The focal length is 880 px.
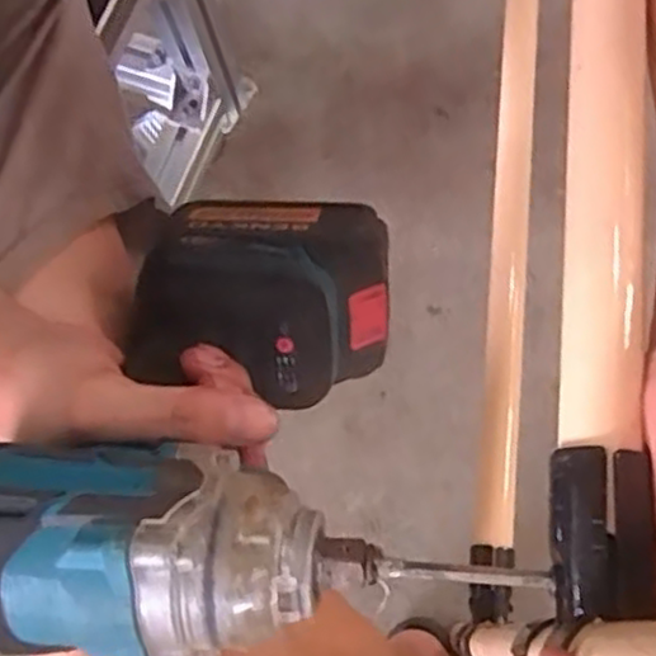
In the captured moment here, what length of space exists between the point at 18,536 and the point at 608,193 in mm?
216

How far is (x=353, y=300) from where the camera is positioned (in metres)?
0.415

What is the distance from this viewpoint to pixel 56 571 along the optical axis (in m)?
0.258

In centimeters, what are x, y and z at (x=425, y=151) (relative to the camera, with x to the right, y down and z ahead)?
(10.6, -18.8, 94.1)

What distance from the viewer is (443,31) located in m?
0.984

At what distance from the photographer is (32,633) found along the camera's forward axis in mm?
268

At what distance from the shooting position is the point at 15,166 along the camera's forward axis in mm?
439

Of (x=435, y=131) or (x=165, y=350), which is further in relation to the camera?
(x=435, y=131)

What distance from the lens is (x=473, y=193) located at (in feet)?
3.038

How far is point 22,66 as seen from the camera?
467 millimetres

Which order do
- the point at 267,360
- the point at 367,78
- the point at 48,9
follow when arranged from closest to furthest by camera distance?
the point at 267,360, the point at 48,9, the point at 367,78

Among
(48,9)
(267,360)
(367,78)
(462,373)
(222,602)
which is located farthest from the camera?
(367,78)

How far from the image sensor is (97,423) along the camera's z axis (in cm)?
30.3

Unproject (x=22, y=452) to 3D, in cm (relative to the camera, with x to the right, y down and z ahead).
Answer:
(-9.7, 4.0, 28.9)

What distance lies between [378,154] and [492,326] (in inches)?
13.87

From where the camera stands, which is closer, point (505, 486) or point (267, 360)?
point (267, 360)

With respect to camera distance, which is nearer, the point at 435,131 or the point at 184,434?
the point at 184,434

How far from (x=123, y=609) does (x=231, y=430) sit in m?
0.075

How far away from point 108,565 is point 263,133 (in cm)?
75.7

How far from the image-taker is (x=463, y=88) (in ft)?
3.135

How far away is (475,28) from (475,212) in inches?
8.68

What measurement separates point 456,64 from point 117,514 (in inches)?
31.93

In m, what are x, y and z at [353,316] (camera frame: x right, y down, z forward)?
(0.013, -0.005, 0.419)
